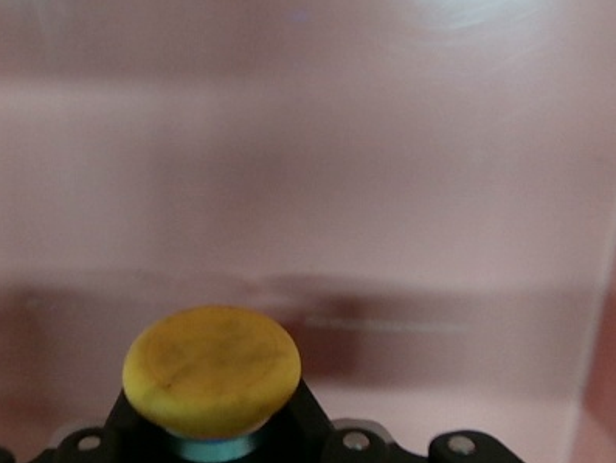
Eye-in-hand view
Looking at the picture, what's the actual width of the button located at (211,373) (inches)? It's about 1.5 inches across.
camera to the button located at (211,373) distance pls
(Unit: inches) Roughly 5.0 inches.
